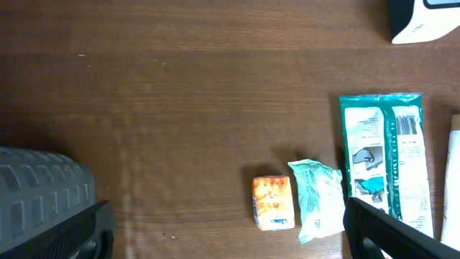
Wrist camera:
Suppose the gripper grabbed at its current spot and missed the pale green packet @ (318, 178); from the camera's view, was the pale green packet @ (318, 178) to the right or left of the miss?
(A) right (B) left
(A) right
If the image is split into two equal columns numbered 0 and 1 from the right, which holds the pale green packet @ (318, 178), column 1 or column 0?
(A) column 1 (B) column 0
(B) column 0
